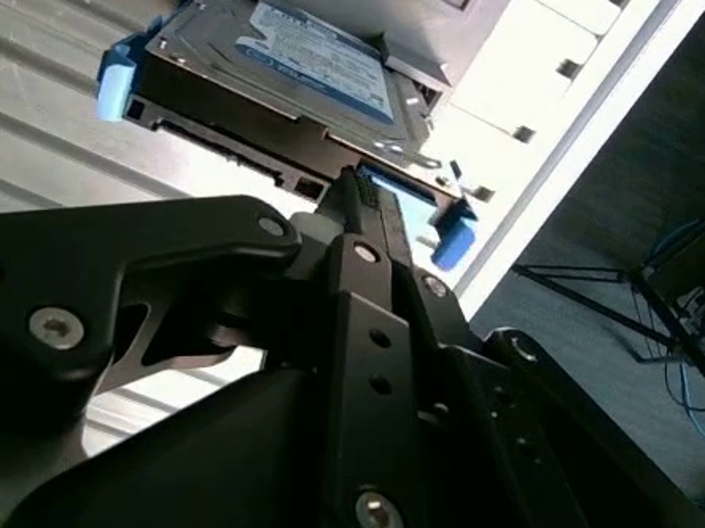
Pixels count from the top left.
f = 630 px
### What distance is the disk near (284, 72) from the camera at? A rough figure will do.
around 20 centimeters

### Of pixel (280, 21) and pixel (40, 272), which has the smaller depth?
pixel (40, 272)

### Pixel (128, 509) and pixel (459, 93): which one is nearer to the camera?
pixel (128, 509)

### Tell me the distance from the camera to pixel (142, 10). A rough figure will do.
around 30 centimeters

### For this image, is the camera closer to pixel (685, 450) or not, when compared with pixel (323, 26)?
no

### Can you estimate how far pixel (142, 10) is from the disk near (284, 72)? A rough figure will do.
around 14 centimeters

